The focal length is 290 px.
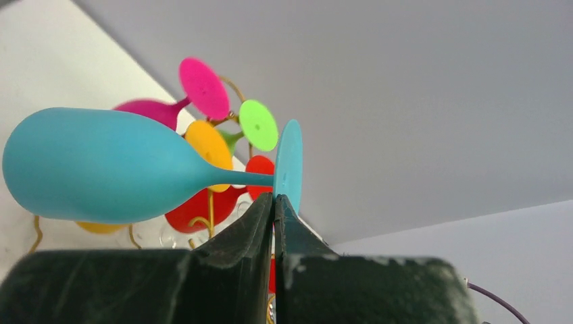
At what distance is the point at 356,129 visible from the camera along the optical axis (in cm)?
77.5

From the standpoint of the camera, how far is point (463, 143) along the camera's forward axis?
76.6cm

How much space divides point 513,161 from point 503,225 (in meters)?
0.266

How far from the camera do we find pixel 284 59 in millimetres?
648

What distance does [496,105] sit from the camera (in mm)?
668

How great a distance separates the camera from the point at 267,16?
0.583 meters

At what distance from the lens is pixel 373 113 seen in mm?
728

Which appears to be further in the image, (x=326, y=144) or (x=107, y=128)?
(x=326, y=144)

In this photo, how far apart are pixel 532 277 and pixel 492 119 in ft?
1.628

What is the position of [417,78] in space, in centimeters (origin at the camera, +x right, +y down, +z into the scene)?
(29.2, -19.3, 64.2)

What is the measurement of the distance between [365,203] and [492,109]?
0.473 m

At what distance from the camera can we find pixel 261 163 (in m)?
0.381

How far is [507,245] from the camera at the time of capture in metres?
0.902

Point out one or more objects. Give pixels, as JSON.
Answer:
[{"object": "gold wire rack", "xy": [211, 206]}, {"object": "magenta glass", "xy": [152, 109]}, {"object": "teal wine glass", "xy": [101, 165]}]

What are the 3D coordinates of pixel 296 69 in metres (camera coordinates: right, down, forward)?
(0.026, -0.218, 0.663)

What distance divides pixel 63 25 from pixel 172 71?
219 millimetres

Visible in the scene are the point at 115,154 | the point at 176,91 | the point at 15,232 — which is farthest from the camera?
the point at 176,91

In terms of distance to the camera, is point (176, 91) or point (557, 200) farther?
point (557, 200)
